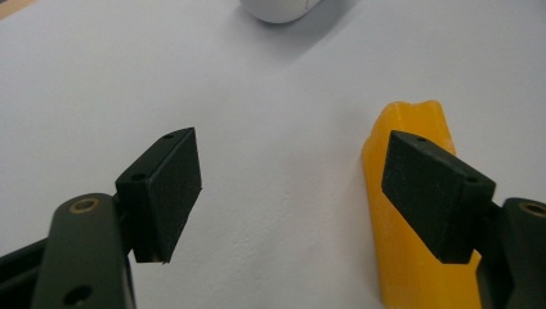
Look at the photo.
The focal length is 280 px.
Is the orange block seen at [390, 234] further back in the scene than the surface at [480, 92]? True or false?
False
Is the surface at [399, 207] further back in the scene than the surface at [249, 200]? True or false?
False
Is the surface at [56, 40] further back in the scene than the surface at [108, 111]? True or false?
True
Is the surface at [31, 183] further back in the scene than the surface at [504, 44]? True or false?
False
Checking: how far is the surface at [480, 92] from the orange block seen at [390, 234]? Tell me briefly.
approx 6.5 inches
